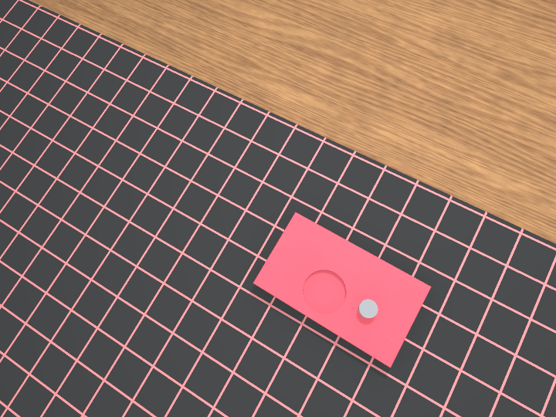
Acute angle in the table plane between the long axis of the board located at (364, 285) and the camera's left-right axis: 31 degrees
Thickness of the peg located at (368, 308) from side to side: 19 millimetres
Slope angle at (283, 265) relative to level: 0 degrees
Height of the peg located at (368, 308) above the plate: 8 millimetres
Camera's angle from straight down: 16 degrees
